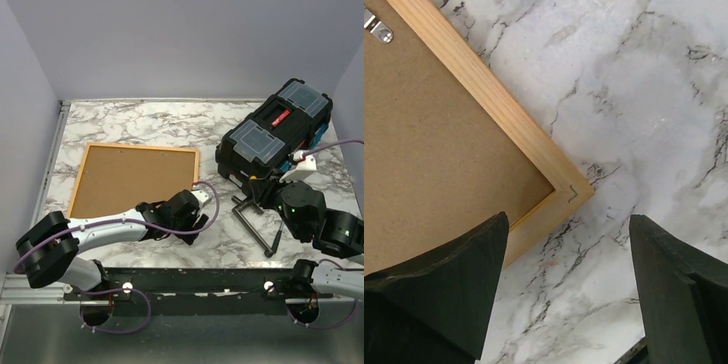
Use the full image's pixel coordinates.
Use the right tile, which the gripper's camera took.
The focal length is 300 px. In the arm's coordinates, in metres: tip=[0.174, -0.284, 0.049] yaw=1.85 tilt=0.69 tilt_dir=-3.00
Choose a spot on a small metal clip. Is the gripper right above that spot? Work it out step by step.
Small metal clip: pixel (369, 21)
Where the gripper would land: (568, 213)
Offset right in the image ~ -0.095 m
Offset up in the image ~ 0.098 m
Image right, in the arm's axes = (cos(yaw), sin(yaw)) = (cos(1.85), sin(1.85)) = (-0.276, 0.961)
Image up, in the arm's axes = (-sin(yaw), cos(yaw)) = (-0.961, -0.276)
Move = offset right * image right + offset up * image up = -0.095 * (-0.276, 0.961) + 0.098 * (-0.961, -0.276) = (-0.068, -0.118) m
Goal = tip + move = (0.174, -0.284) + (-0.068, -0.118) = (0.106, -0.402) m
Length of the move = sqrt((-0.068)**2 + (-0.118)**2) = 0.136 m
Lined up (within 0.02 m)? 0.136 >= 0.02, so no
